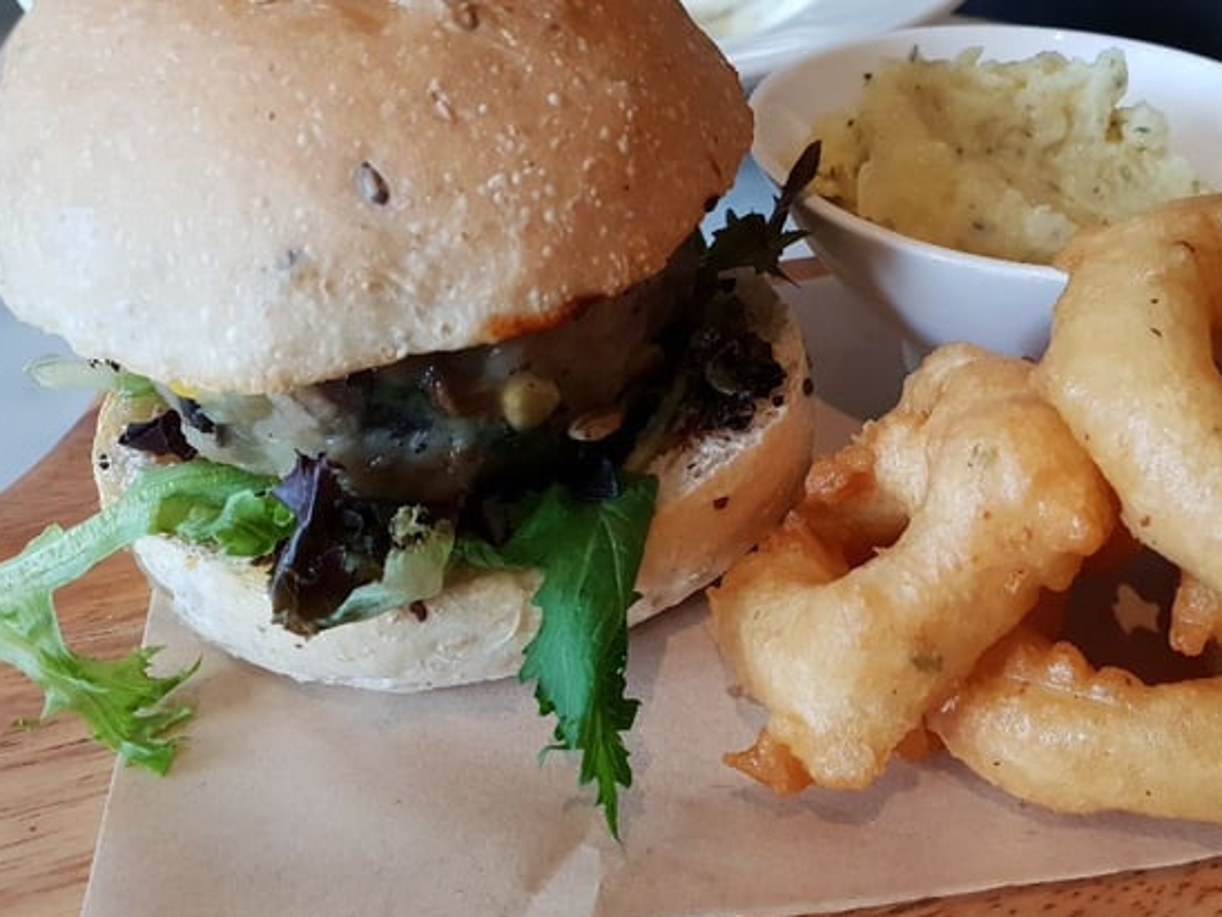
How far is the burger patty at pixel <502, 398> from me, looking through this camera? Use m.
About 0.335 m
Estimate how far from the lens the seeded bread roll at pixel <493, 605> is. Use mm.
About 340 mm
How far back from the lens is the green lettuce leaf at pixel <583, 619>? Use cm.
About 33.3 cm
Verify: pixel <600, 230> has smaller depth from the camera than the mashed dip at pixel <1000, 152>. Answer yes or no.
Yes
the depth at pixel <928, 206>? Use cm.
About 39.0 cm
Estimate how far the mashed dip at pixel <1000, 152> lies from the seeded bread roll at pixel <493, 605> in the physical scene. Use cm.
About 13.4 cm
